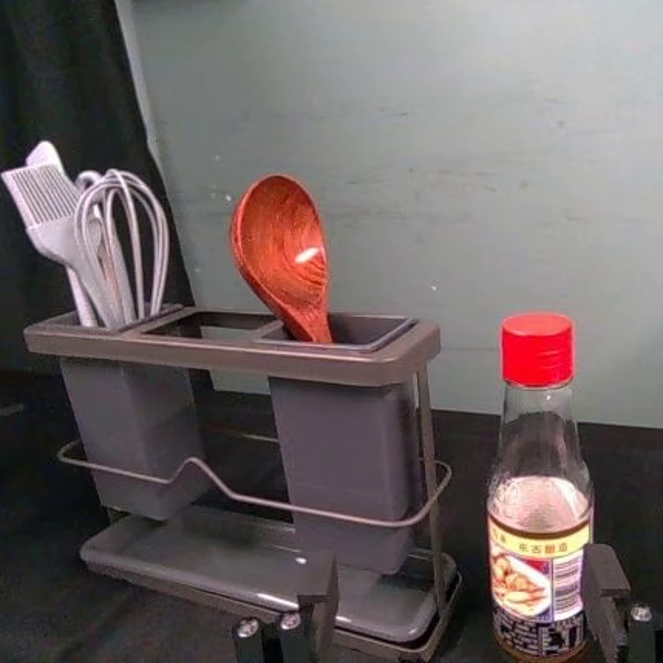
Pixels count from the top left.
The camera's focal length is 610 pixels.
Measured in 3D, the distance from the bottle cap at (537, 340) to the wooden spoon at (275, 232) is 5.6 inches.
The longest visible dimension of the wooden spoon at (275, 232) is 2.9 inches.
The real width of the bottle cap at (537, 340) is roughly 1.1 inches.
